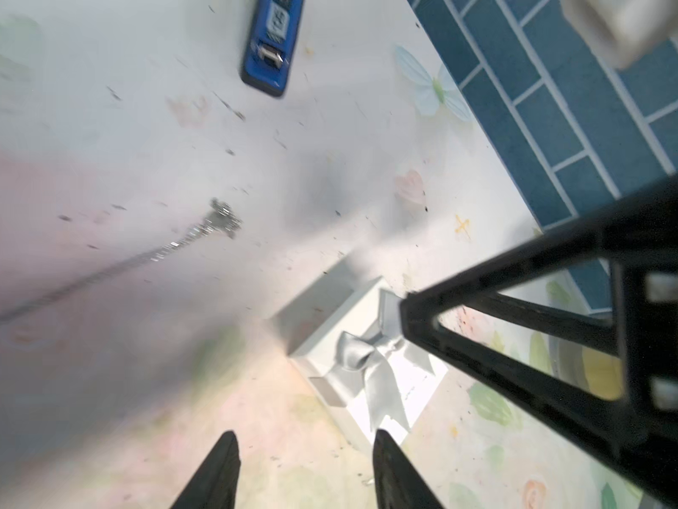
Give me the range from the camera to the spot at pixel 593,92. The spot at pixel 593,92 sits 0.337 m from the camera.
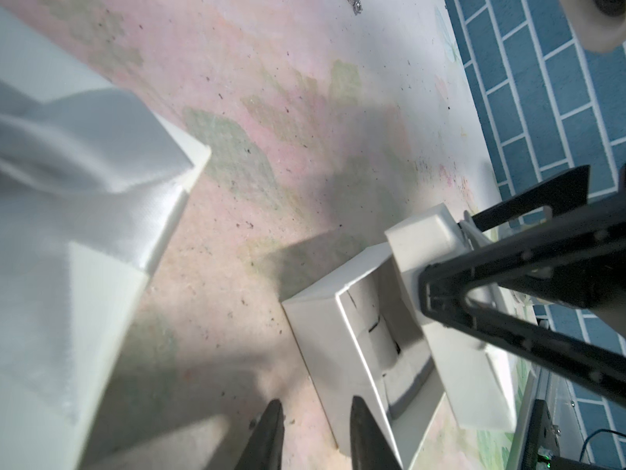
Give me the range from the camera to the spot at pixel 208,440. The spot at pixel 208,440 sits 0.081 m from the camera.
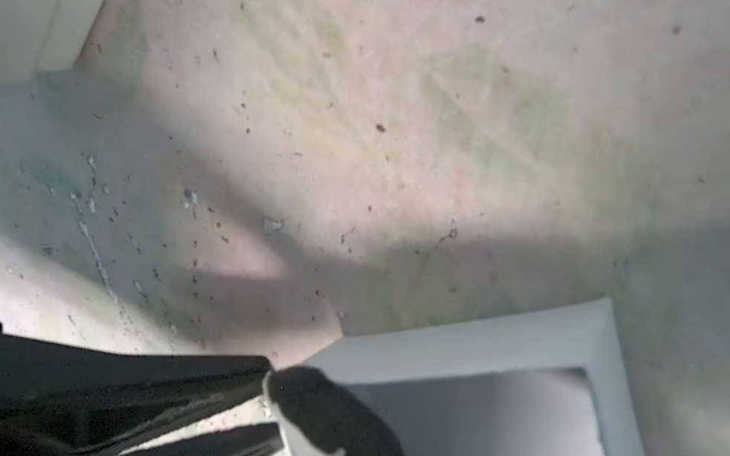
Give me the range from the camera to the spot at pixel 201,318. The spot at pixel 201,318 sits 0.169 m from the camera.
